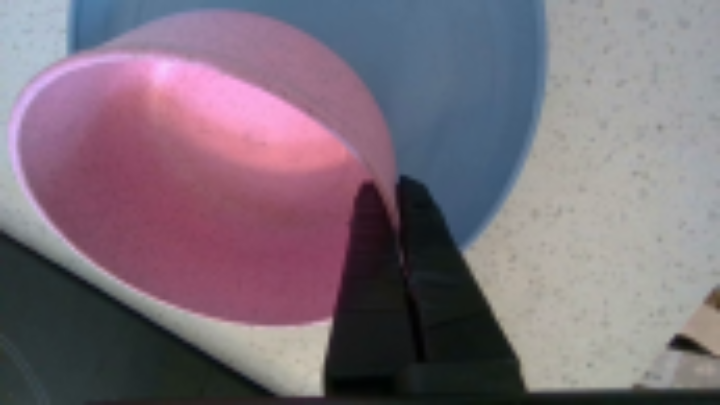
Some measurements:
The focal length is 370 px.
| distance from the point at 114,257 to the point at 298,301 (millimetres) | 79 |
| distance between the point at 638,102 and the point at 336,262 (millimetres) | 142 |
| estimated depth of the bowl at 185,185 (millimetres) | 172 |
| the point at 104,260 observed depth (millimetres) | 149 |
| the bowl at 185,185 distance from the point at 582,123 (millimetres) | 177 |
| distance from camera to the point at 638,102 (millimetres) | 145 |
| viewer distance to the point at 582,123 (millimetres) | 151 |
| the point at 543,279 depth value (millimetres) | 167 |
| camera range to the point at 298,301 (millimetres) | 168 |
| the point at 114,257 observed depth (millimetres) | 151 |
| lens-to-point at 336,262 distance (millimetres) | 172 |
